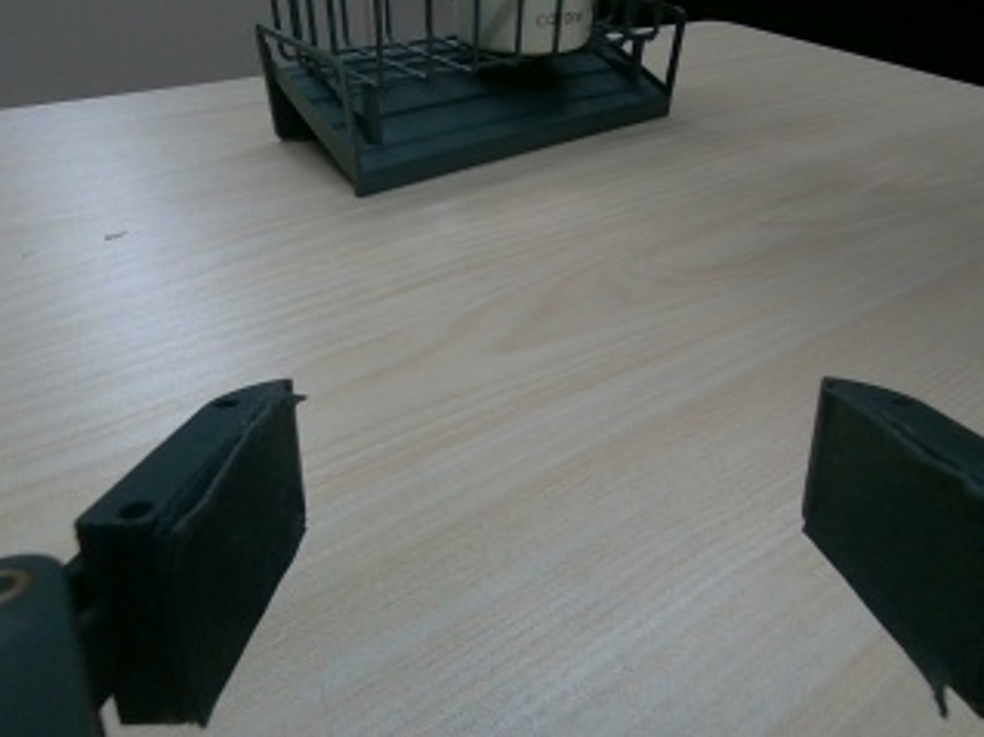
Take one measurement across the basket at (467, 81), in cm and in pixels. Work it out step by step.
True size ≈ 24.5 cm
Edges: (269, 97), (670, 97)
Size in pixels = 670 − 269 = 401 px
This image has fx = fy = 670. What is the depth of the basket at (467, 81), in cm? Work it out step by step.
Depth = focal length × true size / size in pixels = 670 × 24.5 / 401 = 40.9 cm
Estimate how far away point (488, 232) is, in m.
0.303
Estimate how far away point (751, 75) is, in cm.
53.3
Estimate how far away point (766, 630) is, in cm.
15.5
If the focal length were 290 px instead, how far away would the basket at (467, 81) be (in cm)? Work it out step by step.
Depth = focal length × true size / size in pixels = 290 × 24.5 / 401 = 17.7 cm
